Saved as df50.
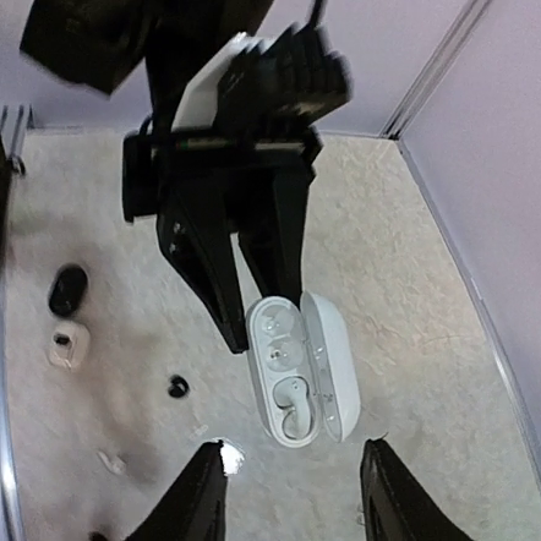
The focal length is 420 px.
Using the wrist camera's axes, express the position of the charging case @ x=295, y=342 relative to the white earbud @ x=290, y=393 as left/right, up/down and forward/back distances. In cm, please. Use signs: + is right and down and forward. [0.2, -2.0, 0.8]
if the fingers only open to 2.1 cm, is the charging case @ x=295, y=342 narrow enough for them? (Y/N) N
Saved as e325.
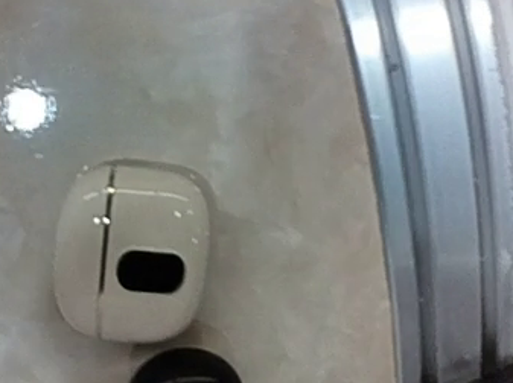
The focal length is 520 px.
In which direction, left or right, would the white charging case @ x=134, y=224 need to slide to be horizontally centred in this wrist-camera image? right
